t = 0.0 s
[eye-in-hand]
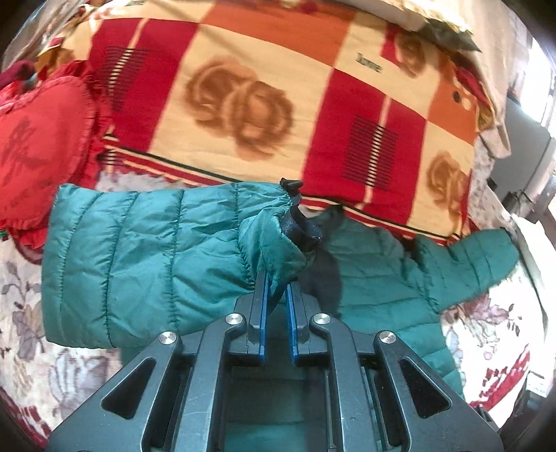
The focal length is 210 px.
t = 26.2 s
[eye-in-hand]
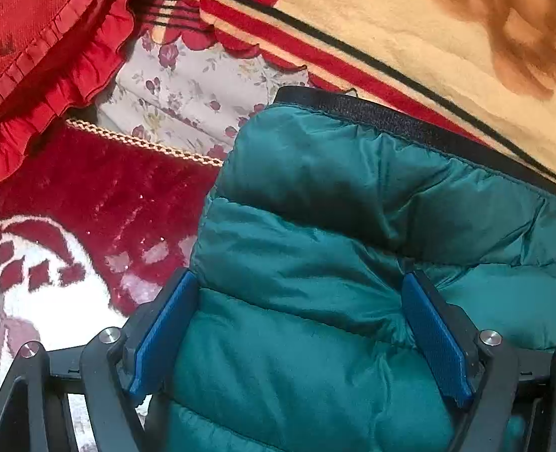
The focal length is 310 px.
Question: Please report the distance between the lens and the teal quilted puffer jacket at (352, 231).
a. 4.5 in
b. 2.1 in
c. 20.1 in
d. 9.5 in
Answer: a.

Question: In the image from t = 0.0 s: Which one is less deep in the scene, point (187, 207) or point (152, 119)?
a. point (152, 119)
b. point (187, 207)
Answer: b.

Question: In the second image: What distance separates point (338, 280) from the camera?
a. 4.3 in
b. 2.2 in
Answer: a.

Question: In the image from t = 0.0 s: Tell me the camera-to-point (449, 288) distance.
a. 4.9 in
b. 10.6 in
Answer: b.

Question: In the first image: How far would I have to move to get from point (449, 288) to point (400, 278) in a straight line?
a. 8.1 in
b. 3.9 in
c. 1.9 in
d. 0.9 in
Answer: b.

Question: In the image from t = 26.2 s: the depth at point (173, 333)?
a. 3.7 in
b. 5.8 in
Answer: a.

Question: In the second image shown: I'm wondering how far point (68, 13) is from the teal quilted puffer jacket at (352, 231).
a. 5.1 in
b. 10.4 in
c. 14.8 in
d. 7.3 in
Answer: b.

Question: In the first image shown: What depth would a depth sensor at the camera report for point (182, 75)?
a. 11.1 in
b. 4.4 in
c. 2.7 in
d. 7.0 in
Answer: a.

